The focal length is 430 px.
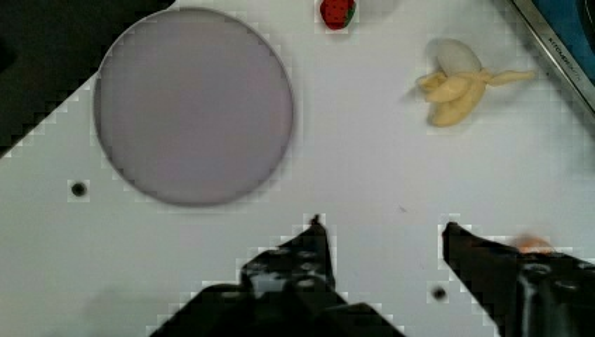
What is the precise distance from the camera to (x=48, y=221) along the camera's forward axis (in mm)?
522

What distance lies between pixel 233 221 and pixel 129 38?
9.52 inches

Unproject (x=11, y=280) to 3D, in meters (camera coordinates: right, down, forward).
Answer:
(-0.353, 0.140, 0.522)

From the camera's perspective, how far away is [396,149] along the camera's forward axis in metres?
0.519

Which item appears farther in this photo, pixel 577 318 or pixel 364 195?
pixel 364 195

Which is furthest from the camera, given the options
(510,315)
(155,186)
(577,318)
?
(155,186)

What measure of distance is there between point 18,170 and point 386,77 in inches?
17.98

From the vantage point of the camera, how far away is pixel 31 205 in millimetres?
522

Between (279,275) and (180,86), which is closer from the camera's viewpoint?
(279,275)

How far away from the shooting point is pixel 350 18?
20.66 inches

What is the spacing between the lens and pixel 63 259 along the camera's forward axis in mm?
521

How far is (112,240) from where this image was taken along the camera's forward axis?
521 millimetres

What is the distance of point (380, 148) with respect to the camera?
519 mm

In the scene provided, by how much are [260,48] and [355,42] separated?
4.55 inches

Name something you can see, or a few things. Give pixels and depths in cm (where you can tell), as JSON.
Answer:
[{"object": "strawberry", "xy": [337, 13]}, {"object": "peeled banana", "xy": [460, 87]}, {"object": "plate", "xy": [192, 106]}, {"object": "bare table", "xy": [211, 267], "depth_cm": 51.3}]

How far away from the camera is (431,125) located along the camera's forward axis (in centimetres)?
52.0

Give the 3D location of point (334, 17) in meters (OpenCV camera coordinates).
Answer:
(0.036, -0.176, 0.521)

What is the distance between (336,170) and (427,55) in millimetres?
178
